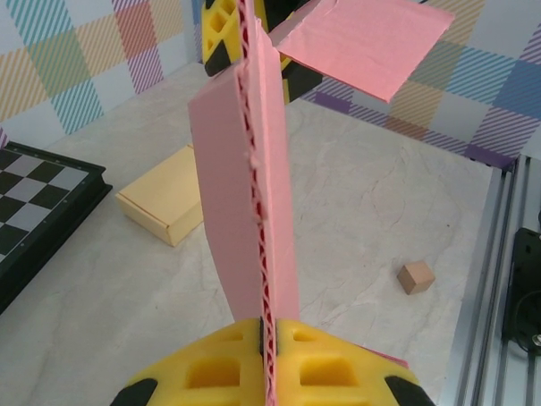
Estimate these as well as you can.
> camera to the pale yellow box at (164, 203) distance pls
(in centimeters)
approximately 48.9 centimeters
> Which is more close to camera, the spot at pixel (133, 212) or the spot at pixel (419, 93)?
the spot at pixel (133, 212)
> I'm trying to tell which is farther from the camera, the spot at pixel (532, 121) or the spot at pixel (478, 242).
the spot at pixel (532, 121)
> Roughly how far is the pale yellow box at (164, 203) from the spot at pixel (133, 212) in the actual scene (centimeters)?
approximately 4.7 centimeters
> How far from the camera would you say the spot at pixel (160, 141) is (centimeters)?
approximately 64.8 centimeters
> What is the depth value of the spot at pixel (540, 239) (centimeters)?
approximately 52.2 centimeters
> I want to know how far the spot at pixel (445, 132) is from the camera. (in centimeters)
approximately 73.3 centimeters
